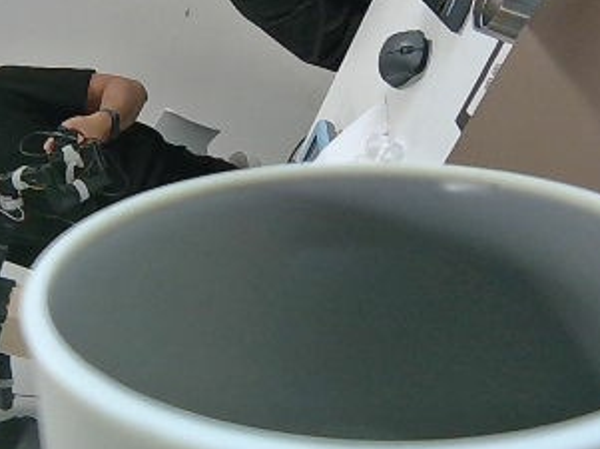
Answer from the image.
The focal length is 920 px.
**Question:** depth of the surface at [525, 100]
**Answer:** 68.8 centimetres.

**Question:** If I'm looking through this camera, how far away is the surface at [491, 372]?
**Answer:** 14.5 centimetres.

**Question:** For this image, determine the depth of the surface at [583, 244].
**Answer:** 13.3 centimetres.

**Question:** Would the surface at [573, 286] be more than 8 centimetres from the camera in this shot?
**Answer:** Yes.

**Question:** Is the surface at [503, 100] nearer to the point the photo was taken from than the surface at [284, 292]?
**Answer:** No.

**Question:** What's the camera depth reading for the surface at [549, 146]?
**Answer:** 64.2 centimetres.

